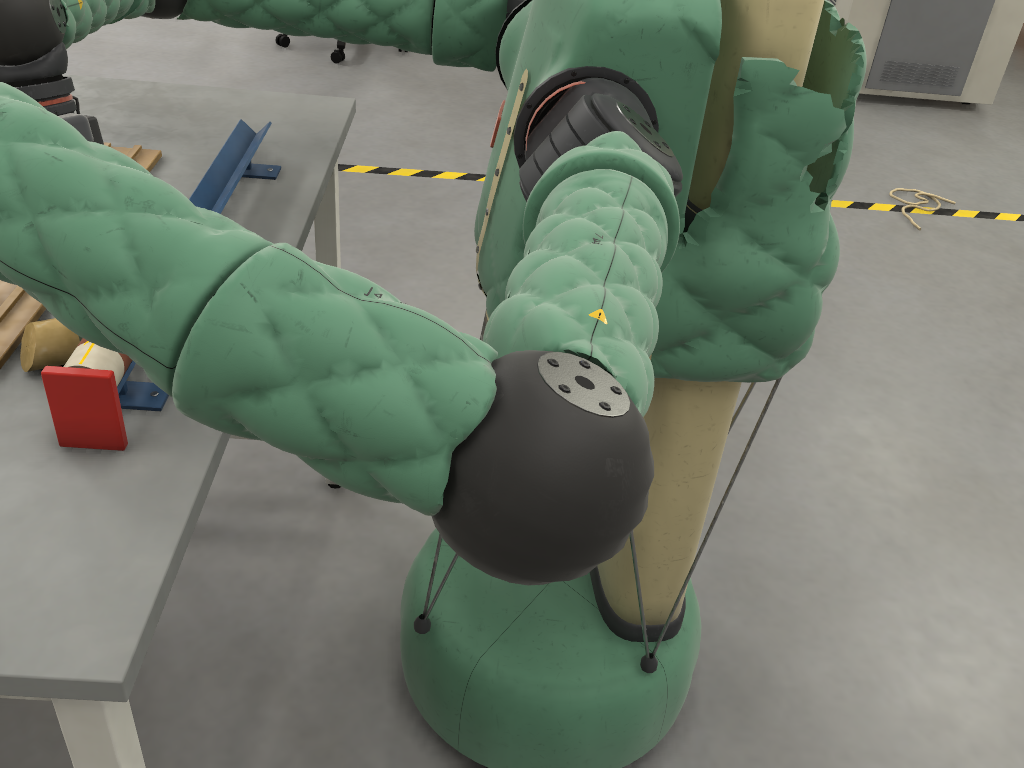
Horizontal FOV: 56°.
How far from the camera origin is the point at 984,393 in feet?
8.629

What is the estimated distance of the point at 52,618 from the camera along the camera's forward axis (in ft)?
2.409

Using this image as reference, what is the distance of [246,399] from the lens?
439mm

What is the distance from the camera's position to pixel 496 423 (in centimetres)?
44.0

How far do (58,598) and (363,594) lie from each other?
1.163 m

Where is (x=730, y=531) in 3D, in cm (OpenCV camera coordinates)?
(47.8, 32.3, 211.2)

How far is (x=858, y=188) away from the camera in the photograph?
145.46 inches

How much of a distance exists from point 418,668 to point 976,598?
3.916ft

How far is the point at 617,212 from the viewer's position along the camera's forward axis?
27.74 inches

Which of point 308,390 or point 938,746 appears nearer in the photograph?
point 308,390

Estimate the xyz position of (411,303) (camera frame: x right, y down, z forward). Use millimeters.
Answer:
(-288, -231, 2764)

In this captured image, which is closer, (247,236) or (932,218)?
(247,236)

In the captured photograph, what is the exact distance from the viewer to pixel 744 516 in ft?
7.070

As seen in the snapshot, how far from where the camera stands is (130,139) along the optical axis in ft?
4.757

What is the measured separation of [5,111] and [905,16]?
4.532m

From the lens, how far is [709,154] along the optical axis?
1117 mm

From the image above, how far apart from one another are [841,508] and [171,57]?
3.495 meters

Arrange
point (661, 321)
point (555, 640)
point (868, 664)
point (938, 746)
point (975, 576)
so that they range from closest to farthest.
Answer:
point (661, 321) < point (555, 640) < point (938, 746) < point (868, 664) < point (975, 576)

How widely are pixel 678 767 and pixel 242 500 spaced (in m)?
1.042

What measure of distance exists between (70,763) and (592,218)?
4.475 feet

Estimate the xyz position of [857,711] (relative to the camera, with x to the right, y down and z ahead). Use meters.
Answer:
(0.630, 0.597, 1.758)

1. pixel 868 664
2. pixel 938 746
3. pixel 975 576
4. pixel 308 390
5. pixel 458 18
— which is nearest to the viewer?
pixel 308 390
